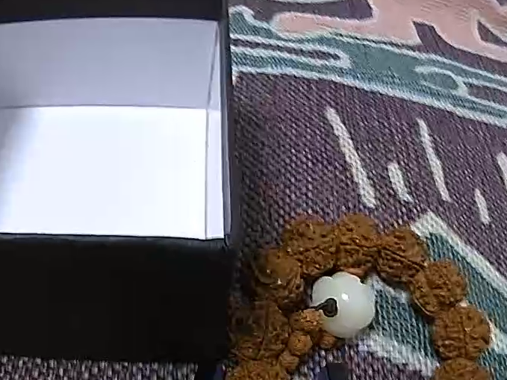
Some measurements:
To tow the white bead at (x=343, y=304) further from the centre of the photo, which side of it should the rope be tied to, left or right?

right

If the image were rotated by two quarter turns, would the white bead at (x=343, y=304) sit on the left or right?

left

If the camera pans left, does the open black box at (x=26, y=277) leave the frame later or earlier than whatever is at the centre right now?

later

